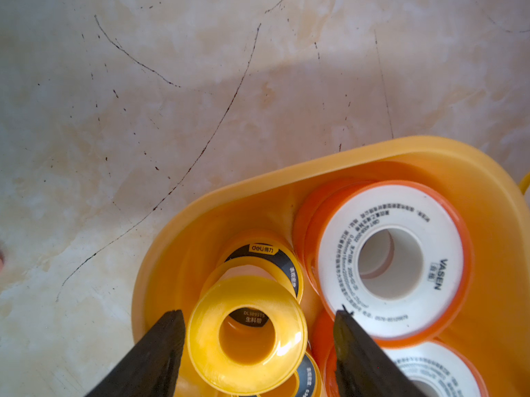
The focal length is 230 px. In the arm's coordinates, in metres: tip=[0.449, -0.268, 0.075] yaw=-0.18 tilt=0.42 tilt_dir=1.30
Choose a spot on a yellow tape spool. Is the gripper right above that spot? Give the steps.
Yellow tape spool: at (210, 339)
Where the gripper would land: (252, 314)
Gap right in the image: about -0.019 m
Gap up in the image: about -0.009 m
Image right, in the arm's axes = (cos(yaw), sin(yaw)) = (cos(-0.18), sin(-0.18)) = (0.984, -0.179)
Image up, in the arm's axes = (-sin(yaw), cos(yaw)) = (0.179, 0.984)
Move = gap right * image right + gap up * image up = -0.019 * (0.984, -0.179) + (-0.009) * (0.179, 0.984) = (-0.020, -0.005) m
Goal = tip + move = (0.449, -0.268) + (-0.020, -0.005) = (0.429, -0.273) m
Distance to move = sqrt((-0.020)^2 + (-0.005)^2) = 0.021 m
Lined up (within 0.02 m)? 0.021 >= 0.02, so no
